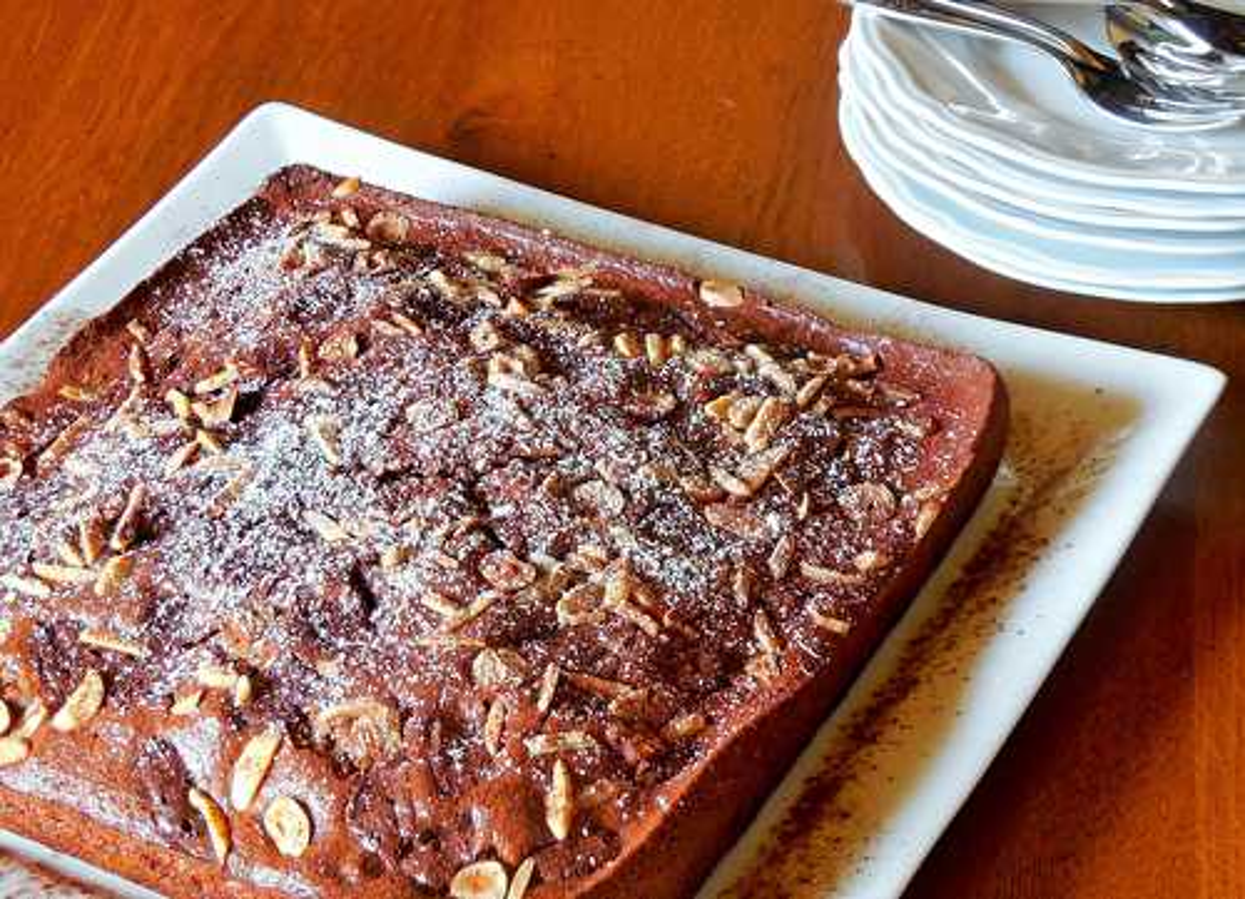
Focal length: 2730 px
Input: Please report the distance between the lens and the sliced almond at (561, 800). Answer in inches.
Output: 22.3 inches
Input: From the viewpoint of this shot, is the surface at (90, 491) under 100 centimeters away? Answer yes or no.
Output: yes
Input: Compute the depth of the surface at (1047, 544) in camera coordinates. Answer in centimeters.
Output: 65.2 centimeters
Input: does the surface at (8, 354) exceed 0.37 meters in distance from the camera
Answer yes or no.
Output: yes
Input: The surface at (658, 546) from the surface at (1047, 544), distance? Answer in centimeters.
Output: 10.2 centimeters
